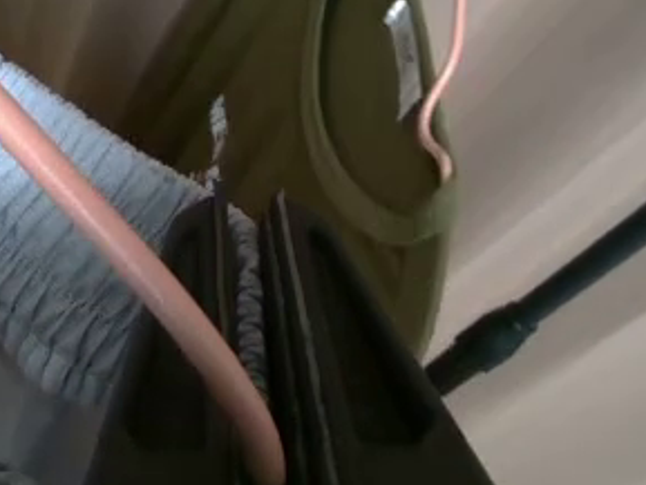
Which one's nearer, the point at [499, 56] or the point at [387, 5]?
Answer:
point at [387, 5]
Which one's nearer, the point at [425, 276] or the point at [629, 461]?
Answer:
point at [425, 276]
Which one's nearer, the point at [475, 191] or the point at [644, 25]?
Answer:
point at [644, 25]
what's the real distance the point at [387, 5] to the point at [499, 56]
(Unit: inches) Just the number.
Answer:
10.6
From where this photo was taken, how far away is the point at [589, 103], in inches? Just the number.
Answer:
24.4
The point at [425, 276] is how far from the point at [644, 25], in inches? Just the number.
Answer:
15.1
